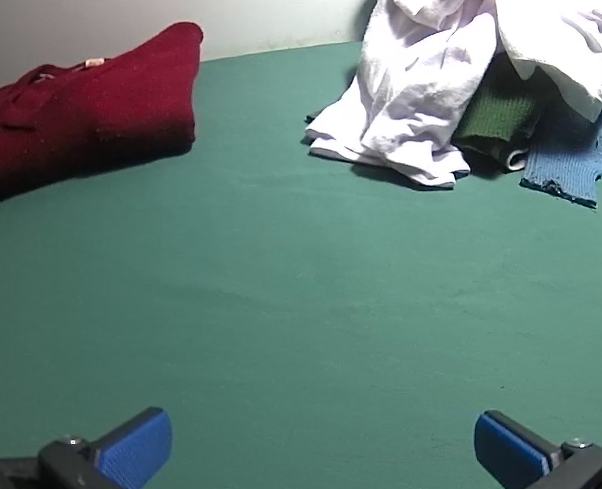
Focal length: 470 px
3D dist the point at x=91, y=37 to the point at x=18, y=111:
17.8 cm
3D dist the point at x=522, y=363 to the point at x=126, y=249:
27.9 cm
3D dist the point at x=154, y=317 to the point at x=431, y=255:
18.4 cm
